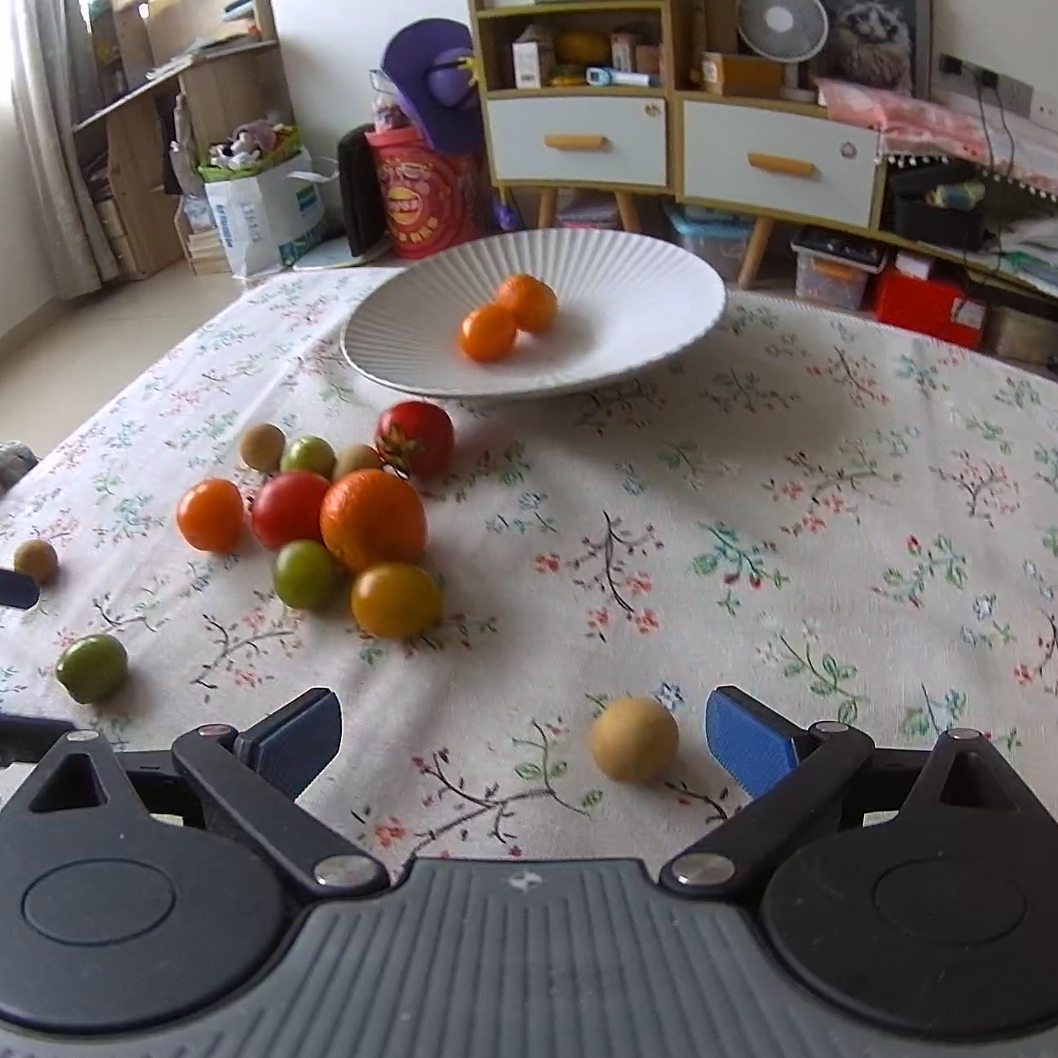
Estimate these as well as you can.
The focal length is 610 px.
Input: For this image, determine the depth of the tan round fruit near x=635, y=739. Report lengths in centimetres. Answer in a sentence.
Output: The camera sees the tan round fruit near x=635, y=739 at a depth of 16.5 cm.
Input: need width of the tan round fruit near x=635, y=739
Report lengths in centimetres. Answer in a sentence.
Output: Side to side, the width of the tan round fruit near x=635, y=739 is about 2.7 cm.
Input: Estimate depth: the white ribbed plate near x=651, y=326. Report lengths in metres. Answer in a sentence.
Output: Measured from the camera, the white ribbed plate near x=651, y=326 is 0.306 m away.
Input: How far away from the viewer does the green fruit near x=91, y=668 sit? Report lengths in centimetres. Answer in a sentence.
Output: The green fruit near x=91, y=668 has a depth from the camera of 20.2 cm.
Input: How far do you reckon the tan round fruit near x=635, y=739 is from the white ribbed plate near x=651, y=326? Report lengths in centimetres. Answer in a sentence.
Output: The tan round fruit near x=635, y=739 and the white ribbed plate near x=651, y=326 sit about 22.8 cm from each other.
